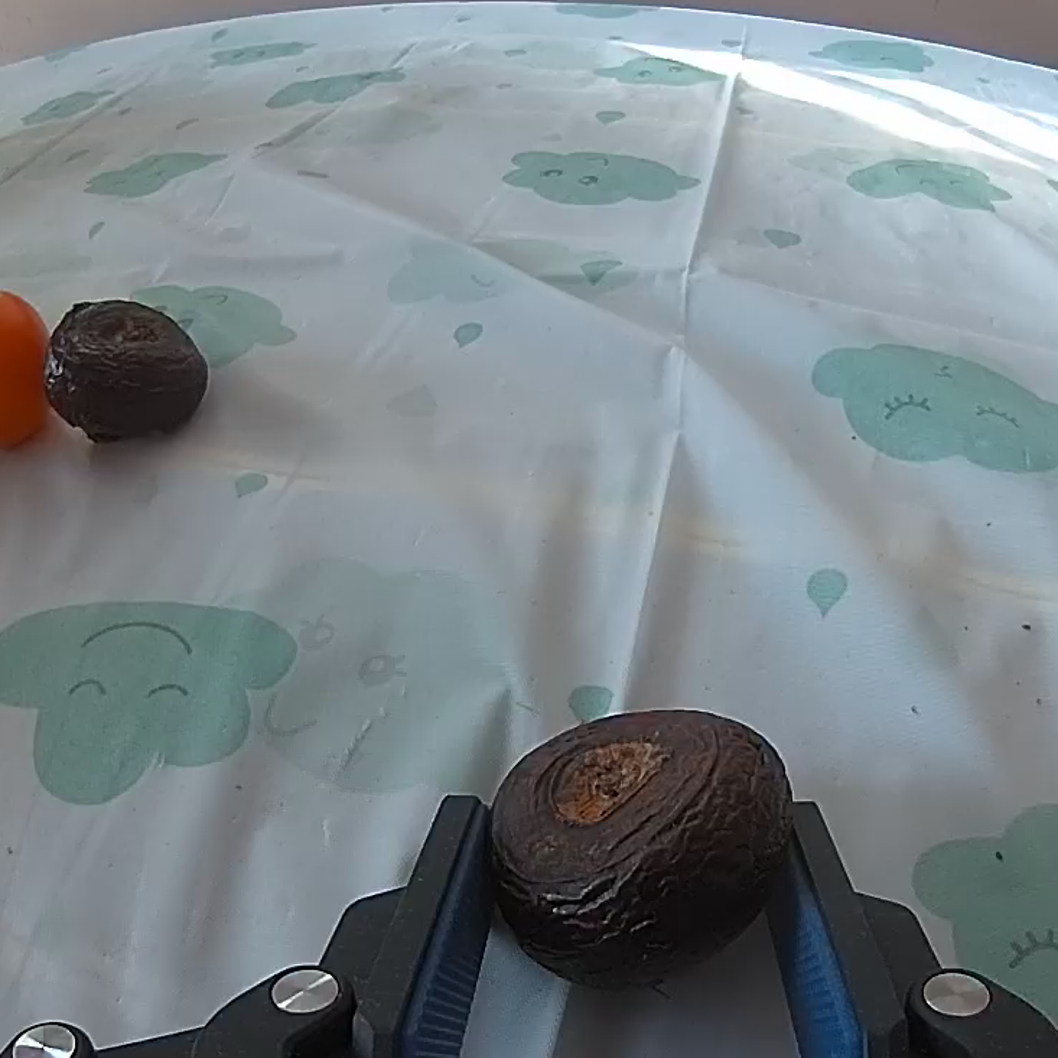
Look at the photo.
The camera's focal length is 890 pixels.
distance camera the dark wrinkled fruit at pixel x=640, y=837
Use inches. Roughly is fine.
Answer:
Its depth is about 4 inches.
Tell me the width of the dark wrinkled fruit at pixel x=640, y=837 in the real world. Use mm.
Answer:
It measures about 36 millimetres.
